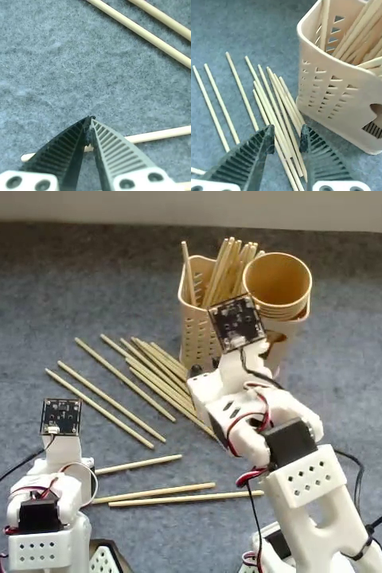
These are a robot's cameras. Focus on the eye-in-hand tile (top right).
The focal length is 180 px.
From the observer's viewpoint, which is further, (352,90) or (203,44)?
(203,44)

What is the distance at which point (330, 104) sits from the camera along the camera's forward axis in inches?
8.22

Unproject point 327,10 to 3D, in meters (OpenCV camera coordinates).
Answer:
(0.039, -0.080, 0.171)

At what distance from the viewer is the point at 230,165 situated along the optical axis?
0.295 feet

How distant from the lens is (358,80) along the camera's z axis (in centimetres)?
14.2

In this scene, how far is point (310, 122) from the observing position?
27.5 cm

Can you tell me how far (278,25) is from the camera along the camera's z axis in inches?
14.59

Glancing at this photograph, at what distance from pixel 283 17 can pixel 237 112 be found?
0.741 feet

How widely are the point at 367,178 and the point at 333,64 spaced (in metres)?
0.18

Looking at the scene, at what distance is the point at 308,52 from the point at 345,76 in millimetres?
37

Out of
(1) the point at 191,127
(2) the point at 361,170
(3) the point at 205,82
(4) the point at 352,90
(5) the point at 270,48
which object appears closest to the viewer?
(4) the point at 352,90

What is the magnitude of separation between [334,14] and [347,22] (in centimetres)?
1.7

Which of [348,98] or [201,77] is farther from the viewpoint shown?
[201,77]

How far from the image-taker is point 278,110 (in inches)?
11.10

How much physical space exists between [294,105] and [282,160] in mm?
85

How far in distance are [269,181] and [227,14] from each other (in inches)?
13.47

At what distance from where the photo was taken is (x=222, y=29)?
1.208 ft

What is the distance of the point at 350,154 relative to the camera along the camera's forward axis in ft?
0.83

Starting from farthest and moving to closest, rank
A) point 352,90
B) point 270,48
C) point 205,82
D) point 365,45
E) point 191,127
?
point 270,48 → point 205,82 → point 191,127 → point 365,45 → point 352,90

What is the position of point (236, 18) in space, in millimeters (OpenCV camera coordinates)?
(-105, -164, 383)

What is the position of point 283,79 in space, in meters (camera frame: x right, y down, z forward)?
(-0.004, -0.027, 0.311)

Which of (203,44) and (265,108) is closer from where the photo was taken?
(265,108)

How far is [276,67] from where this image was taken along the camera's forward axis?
1.061 ft
